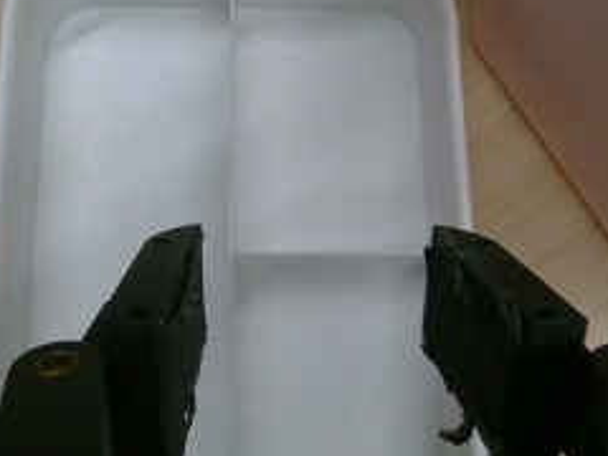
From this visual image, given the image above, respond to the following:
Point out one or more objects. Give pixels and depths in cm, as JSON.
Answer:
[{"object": "white divided tray", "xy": [19, 130], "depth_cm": 19.0}]

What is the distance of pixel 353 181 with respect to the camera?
0.692 ft

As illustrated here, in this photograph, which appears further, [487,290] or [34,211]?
[34,211]

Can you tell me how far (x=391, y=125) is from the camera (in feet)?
0.71

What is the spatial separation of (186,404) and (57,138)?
15.5 cm

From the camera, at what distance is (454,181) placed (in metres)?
0.19

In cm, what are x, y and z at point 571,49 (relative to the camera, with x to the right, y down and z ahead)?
(8.3, -5.6, 17.8)

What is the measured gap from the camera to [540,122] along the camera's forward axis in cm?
20.9

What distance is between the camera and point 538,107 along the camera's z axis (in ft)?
0.68

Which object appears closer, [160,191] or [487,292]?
[487,292]

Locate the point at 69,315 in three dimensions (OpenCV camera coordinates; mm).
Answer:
(-85, 32, 193)

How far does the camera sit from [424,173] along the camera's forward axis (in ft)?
0.70

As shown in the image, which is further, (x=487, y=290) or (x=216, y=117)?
(x=216, y=117)

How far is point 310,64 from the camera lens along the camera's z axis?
0.719ft

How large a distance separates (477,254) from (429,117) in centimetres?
12.7

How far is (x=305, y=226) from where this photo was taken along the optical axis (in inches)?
8.09

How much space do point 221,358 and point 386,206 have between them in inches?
3.26

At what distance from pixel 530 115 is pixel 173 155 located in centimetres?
13.5
